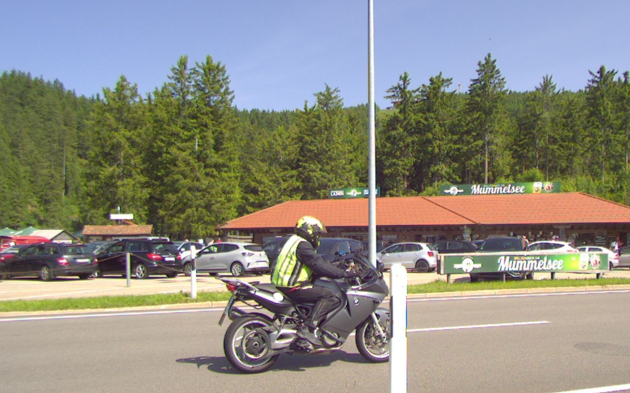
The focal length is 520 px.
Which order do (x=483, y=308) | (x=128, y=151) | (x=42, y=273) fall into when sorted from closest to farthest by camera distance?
(x=483, y=308)
(x=42, y=273)
(x=128, y=151)

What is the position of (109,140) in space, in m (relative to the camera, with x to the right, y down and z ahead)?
(-22.82, -5.91, 60.73)

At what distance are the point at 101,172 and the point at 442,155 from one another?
4755cm

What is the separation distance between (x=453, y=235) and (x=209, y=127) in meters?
27.1

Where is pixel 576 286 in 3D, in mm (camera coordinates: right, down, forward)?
(6992, 2310, 13502)

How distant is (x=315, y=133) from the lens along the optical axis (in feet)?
239

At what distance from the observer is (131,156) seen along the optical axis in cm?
5823

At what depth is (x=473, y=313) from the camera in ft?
30.0

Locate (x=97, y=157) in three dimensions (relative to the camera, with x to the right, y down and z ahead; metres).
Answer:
(-23.79, -4.00, 59.76)

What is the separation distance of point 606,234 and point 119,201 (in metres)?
48.4

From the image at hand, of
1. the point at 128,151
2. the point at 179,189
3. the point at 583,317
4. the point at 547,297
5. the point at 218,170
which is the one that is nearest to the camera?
the point at 583,317

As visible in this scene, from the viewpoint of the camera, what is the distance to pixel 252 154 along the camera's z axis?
75.7 meters

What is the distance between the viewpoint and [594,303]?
10.5 m

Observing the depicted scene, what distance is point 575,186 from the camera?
5544cm

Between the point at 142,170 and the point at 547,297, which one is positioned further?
the point at 142,170

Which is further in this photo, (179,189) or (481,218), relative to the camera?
(179,189)

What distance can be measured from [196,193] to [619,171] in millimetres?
44594

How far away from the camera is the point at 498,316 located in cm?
874

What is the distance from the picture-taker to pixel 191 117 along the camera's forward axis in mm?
57880

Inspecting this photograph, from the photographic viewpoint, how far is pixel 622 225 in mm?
43430

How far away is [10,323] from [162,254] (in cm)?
1266

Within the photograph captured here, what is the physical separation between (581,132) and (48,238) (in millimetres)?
72100

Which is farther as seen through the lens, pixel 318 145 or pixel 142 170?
pixel 318 145
